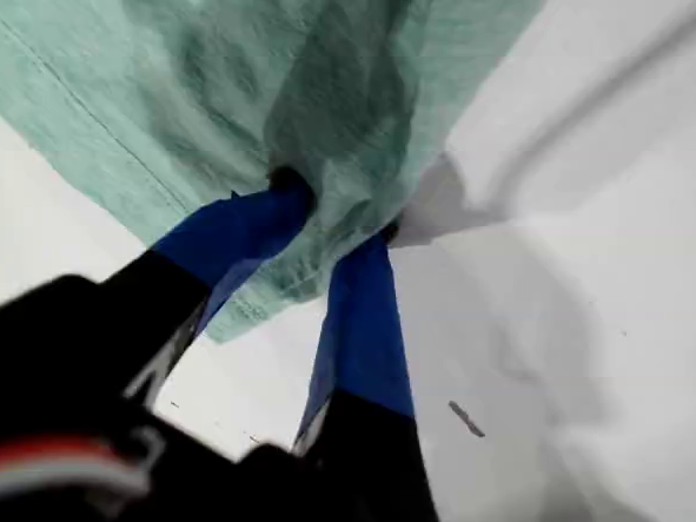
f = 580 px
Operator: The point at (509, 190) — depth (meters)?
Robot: 0.134
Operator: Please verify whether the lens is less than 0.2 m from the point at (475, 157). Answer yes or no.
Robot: yes
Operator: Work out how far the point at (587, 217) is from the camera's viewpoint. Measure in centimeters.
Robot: 13.1
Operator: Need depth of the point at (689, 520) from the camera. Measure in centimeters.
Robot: 18.6
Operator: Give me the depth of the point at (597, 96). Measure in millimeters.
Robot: 117
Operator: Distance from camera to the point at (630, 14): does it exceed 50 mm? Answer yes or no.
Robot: yes
